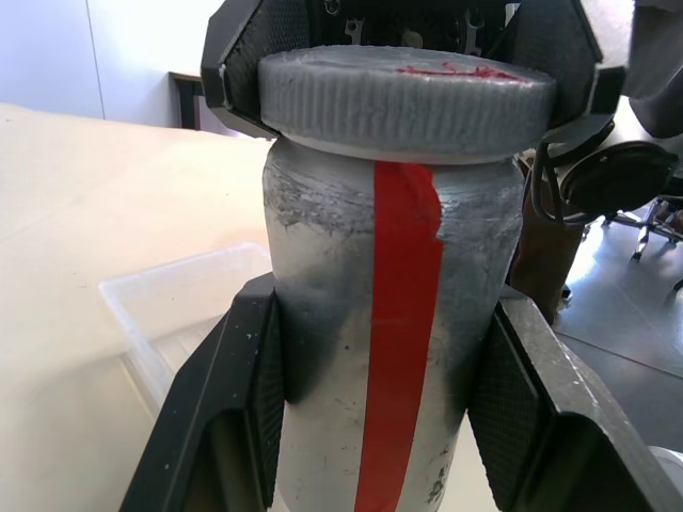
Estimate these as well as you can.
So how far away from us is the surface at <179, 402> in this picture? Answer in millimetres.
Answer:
Close to 61 mm.
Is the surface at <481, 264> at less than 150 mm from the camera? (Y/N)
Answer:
Y
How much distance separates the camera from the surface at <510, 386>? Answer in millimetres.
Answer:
Roughly 66 mm from the viewpoint.
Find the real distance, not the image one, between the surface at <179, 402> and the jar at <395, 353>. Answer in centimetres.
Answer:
The distance is about 3.4 cm.
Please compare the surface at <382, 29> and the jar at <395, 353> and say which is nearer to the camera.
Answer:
The jar at <395, 353> is nearer.
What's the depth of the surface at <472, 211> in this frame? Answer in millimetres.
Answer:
61 mm or so.
